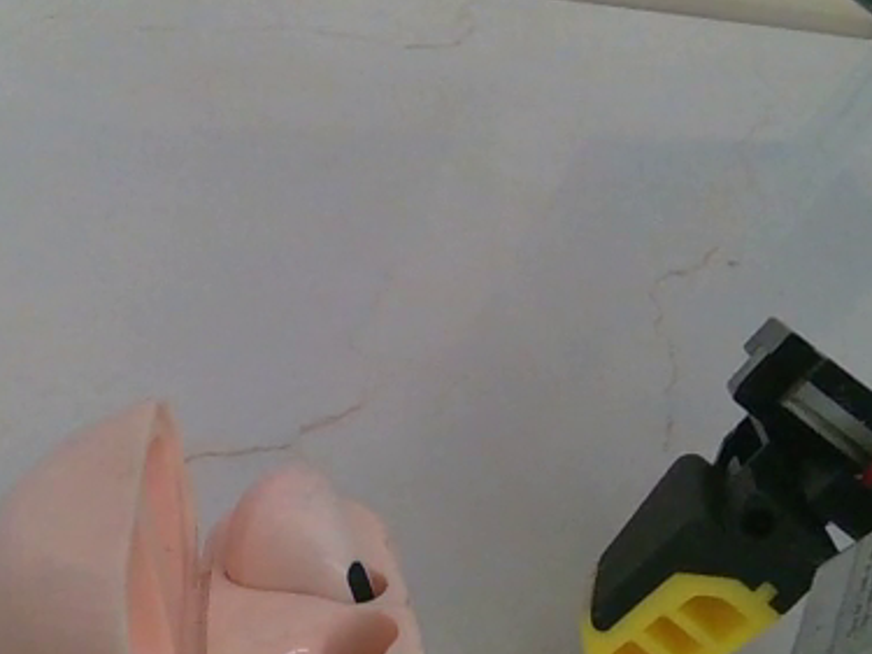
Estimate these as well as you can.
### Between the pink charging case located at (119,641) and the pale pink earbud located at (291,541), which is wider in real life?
The pink charging case

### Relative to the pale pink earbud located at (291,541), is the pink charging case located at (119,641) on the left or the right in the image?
Left

